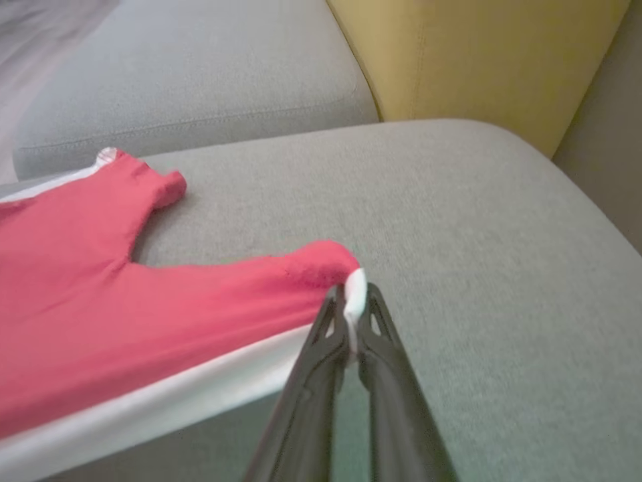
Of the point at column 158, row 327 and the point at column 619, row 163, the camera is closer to the point at column 158, row 327.
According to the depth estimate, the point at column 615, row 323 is 19.3 cm from the camera.
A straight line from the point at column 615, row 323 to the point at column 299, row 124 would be 43.9 cm long.
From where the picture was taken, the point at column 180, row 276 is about 21.4 cm away.
